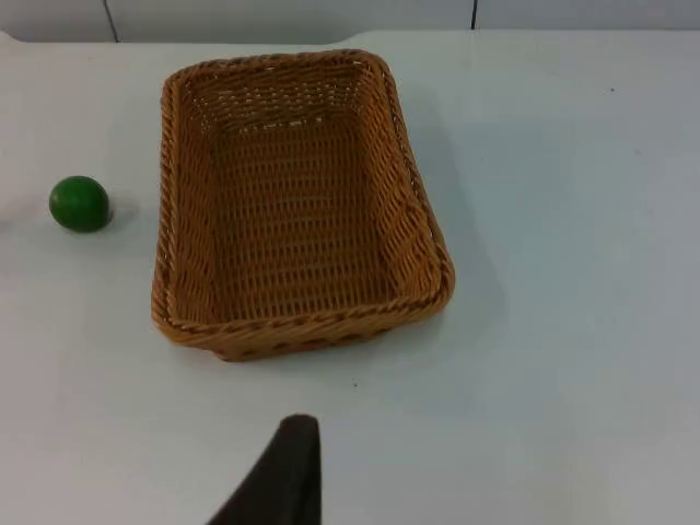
depth to pixel (337, 345)	47.2 cm.
more remote of pixel (236, 445) and pixel (622, 93)	Pixel (622, 93).
measured depth of pixel (477, 198)	56.5 cm.
measured depth of pixel (451, 193)	57.0 cm.
pixel (485, 328) depth estimate	47.9 cm.
pixel (598, 345) depth (from camera)	46.7 cm.
pixel (337, 345) distance from pixel (451, 193)	18.3 cm.
